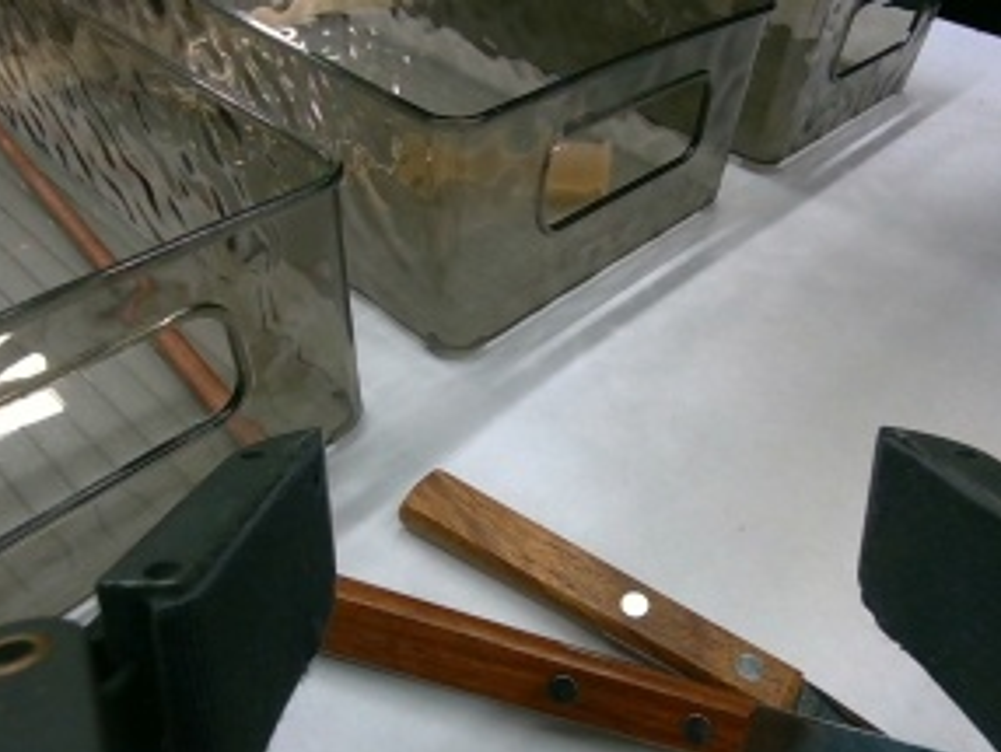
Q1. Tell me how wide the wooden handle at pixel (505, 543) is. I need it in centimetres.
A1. Close to 1.3 centimetres.

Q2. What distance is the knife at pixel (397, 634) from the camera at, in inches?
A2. About 6.2 inches from the camera.

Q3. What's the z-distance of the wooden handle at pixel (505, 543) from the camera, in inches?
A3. About 6.9 inches.

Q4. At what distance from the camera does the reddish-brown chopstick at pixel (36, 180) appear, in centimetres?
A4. Looks like 27.3 centimetres.

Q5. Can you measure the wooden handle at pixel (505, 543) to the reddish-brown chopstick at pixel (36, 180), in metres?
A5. Roughly 0.231 metres.

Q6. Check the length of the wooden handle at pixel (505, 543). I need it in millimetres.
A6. Best guess, 98 millimetres.

